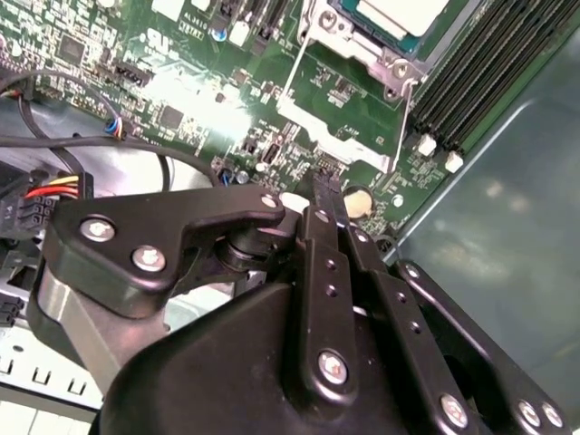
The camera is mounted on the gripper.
What's the 3D distance pixel 294,54 to pixel 356,186?
a. 0.086 m
b. 0.166 m
a. 0.086 m
Say how far pixel 302,38 is from pixel 527,79.
a. 0.126 m
b. 0.267 m
c. 0.059 m
d. 0.568 m
a. 0.126 m
What margin of depth does pixel 294,54 have over pixel 382,307?
a. 0.098 m
b. 0.207 m
c. 0.439 m
a. 0.098 m
Estimate how far pixel 382,307 lies from pixel 578,227 in the physical scene.
a. 0.120 m
b. 0.171 m
c. 0.244 m
d. 0.348 m
b. 0.171 m
What's the distance to pixel 527,79 from the camera position?
a. 0.099 m
b. 0.195 m
c. 0.139 m
d. 0.273 m
b. 0.195 m
Compare the depth of pixel 214,363 and pixel 578,227; which is closer to the camera?
a. pixel 214,363
b. pixel 578,227
a. pixel 214,363
